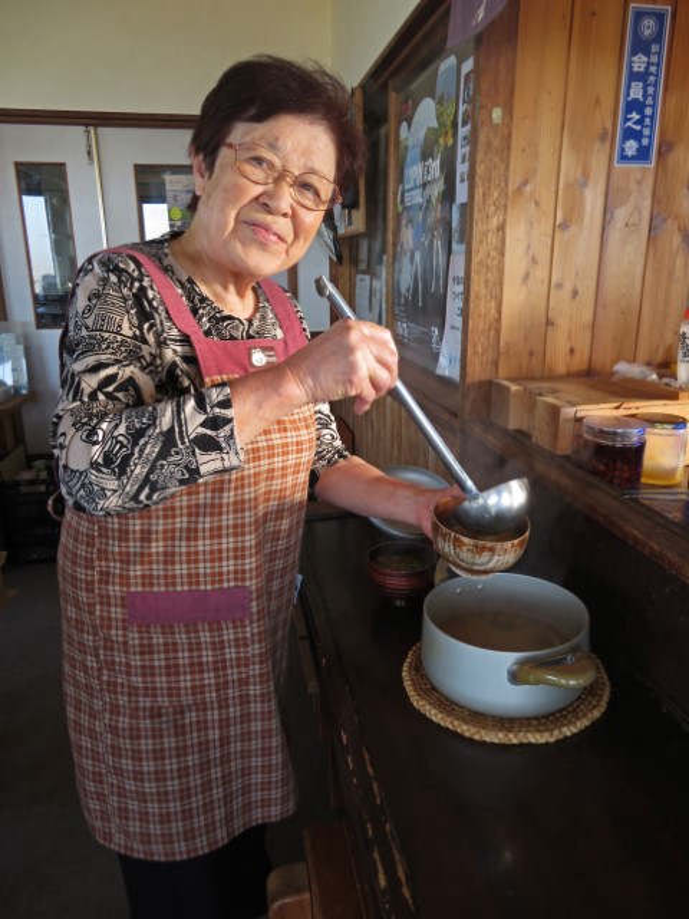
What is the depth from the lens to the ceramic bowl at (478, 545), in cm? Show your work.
Edges: (431, 536), (529, 536)
Actual span parallel to the image plane ≈ 14.0 cm
Apparent span = 529 − 431 = 98 px
Focal length ≈ 630 px
Distance = focal length × actual span ÷ apparent span = 630 × 14.0 ÷ 98 = 90.0 cm
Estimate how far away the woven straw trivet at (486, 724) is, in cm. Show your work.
Edges: (404, 690), (608, 706)
Actual span parallel to the image plane ≈ 27.7 cm
Apparent span = √((608 − 404)² + (706 − 690)²) = 205 px
Distance = focal length × actual span ÷ apparent span = 630 × 27.7 ÷ 205 = 85.1 cm
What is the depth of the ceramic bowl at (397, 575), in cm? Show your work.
Edges: (367, 566), (435, 566)
Actual span parallel to the image plane ≈ 13.2 cm
Apparent span = 435 − 367 = 68 px
Distance = focal length × actual span ÷ apparent span = 630 × 13.2 ÷ 68 = 122.3 cm
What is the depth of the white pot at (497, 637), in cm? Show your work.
Edges: (420, 645), (590, 645)
Actual span parallel to the image plane ≈ 24.2 cm
Apparent span = 590 − 420 = 170 px
Distance = focal length × actual span ÷ apparent span = 630 × 24.2 ÷ 170 = 89.7 cm
